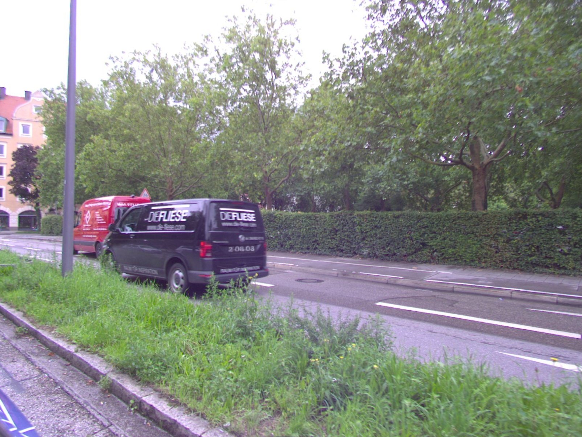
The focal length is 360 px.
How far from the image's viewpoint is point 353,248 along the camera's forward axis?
14.7 m

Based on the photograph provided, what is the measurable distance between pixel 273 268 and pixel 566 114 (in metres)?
9.12

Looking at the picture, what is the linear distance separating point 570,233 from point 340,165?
7.74 m

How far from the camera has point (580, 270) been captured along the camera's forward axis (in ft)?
33.5

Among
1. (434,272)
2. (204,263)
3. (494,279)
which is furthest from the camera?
(434,272)

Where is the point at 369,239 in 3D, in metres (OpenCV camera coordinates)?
(3.05, 0.78, 14.24)

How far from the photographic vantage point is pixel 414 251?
43.3 feet

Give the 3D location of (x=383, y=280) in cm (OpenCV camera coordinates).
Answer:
(256, 165, 1007)

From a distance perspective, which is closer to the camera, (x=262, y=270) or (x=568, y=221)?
(x=262, y=270)

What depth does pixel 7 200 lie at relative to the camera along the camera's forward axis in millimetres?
59845

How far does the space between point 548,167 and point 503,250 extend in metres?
17.7

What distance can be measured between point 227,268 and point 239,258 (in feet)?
0.90

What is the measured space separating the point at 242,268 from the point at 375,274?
555 cm

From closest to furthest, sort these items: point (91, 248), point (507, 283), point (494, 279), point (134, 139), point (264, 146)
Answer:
point (507, 283) < point (494, 279) < point (91, 248) < point (264, 146) < point (134, 139)

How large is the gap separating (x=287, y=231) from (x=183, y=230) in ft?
6.77

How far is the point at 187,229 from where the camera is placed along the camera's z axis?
6.97 meters

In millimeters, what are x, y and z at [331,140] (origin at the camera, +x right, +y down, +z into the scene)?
(1694, -3203, 15325)

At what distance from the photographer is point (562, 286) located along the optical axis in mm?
8687

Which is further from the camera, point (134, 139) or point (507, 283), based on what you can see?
point (134, 139)

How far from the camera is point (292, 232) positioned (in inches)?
288

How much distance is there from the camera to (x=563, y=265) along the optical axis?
35.0 feet

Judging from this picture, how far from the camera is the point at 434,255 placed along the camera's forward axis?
42.1 feet
